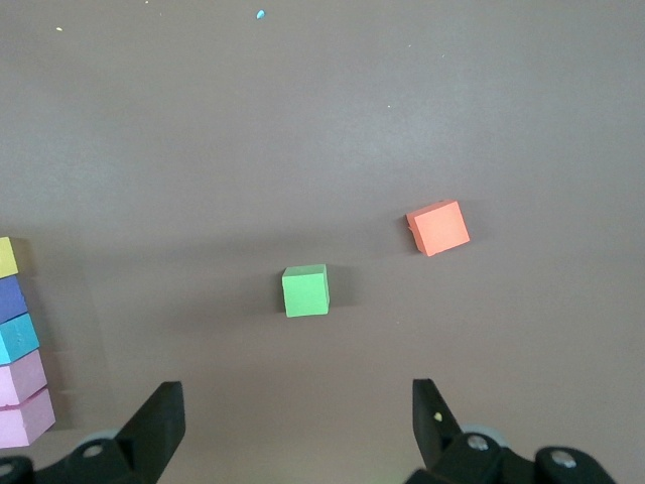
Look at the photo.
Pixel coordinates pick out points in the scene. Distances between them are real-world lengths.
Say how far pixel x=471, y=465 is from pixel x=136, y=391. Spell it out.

sixty-eight centimetres

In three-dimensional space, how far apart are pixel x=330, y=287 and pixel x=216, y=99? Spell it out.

thirty-three centimetres

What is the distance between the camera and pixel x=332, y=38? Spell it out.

fifty-five centimetres

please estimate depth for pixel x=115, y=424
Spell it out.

sixty-five centimetres

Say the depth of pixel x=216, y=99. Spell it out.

fifty-seven centimetres

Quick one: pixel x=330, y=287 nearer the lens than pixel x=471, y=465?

no

